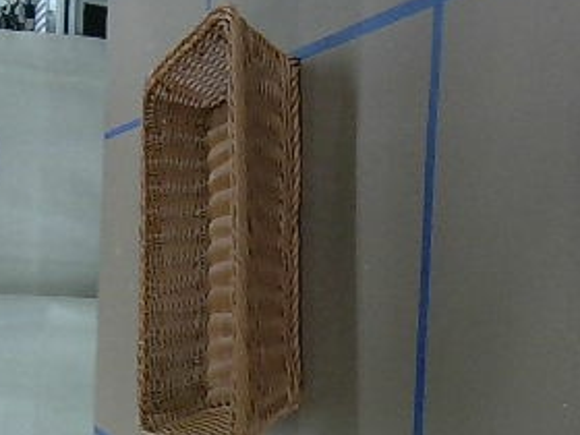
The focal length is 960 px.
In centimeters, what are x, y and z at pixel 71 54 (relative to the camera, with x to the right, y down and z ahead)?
(-40.7, -30.1, 180.2)

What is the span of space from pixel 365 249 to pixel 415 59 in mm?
126

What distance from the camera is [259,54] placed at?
710 mm

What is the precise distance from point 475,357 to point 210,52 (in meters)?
0.378

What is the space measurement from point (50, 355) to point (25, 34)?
1.940 ft

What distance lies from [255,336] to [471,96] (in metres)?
0.231

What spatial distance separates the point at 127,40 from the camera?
1.195 metres

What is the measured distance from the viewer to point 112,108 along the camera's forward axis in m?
1.237

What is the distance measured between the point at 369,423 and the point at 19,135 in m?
1.306

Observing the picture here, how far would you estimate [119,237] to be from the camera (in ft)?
3.809

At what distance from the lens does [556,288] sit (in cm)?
46.8

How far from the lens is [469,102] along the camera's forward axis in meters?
0.547

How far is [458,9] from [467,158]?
0.289 feet

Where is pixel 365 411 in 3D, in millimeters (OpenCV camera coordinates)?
(49, 127, 618)

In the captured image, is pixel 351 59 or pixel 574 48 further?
pixel 351 59

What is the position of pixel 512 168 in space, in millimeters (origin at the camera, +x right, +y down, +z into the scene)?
(116, -25, 508)

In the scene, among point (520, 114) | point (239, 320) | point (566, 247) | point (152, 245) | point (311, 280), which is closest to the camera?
point (566, 247)

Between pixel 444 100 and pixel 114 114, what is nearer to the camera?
pixel 444 100

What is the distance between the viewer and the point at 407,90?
607 mm

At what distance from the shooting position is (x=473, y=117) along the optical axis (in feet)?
1.777

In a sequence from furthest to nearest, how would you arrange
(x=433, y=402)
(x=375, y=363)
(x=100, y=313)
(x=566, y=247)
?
1. (x=100, y=313)
2. (x=375, y=363)
3. (x=433, y=402)
4. (x=566, y=247)

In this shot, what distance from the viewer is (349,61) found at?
0.676 metres

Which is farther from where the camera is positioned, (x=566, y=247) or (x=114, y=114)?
(x=114, y=114)
